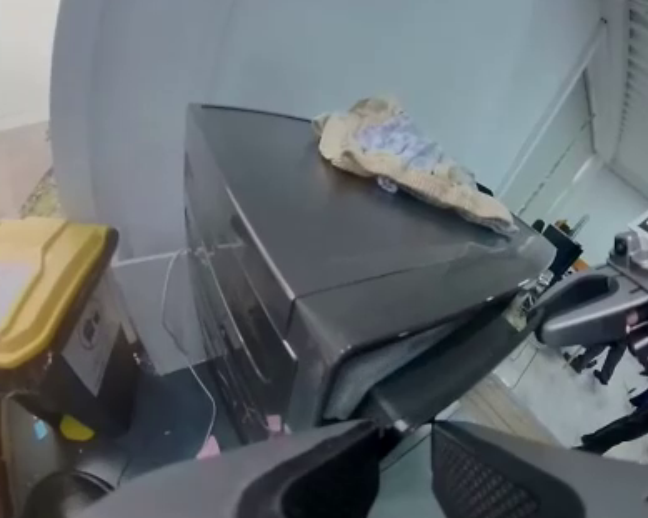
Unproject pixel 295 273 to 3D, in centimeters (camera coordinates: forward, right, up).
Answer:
(12.5, -1.4, -0.7)

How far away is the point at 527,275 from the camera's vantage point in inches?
7.78

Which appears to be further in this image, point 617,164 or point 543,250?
point 617,164

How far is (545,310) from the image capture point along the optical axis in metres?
0.18

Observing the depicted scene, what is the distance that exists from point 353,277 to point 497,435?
9.8cm

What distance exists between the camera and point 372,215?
20.2cm

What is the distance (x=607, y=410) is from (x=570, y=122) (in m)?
3.41

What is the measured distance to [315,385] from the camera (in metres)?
0.11

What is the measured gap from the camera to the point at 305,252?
138mm

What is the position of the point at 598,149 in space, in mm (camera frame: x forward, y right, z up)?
(2689, 4669, 2347)

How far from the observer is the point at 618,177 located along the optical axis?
2702 millimetres

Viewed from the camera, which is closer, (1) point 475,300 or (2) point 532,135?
(1) point 475,300

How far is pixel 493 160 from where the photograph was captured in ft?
4.58

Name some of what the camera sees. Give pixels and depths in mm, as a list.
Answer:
- panel (435, 350): 118 mm

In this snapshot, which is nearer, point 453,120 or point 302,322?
point 302,322

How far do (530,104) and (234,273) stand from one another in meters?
1.95

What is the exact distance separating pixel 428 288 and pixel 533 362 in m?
2.52

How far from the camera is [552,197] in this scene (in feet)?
10.46
